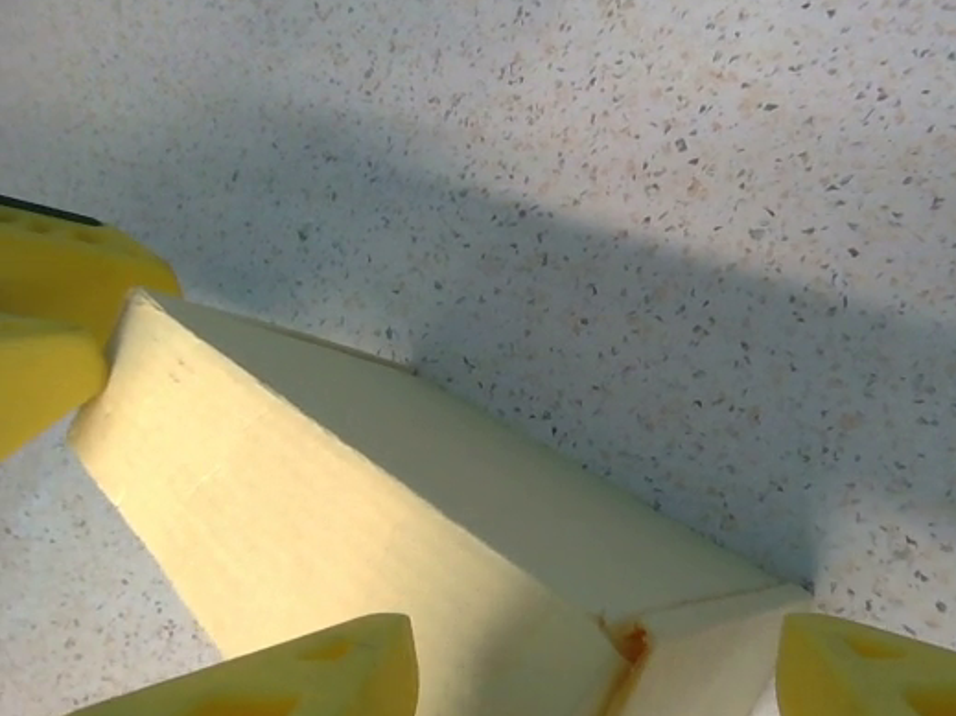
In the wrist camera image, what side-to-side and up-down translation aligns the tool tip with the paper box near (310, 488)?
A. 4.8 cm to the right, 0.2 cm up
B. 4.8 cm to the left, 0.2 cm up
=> B. 4.8 cm to the left, 0.2 cm up
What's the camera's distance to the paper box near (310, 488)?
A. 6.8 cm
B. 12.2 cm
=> B. 12.2 cm
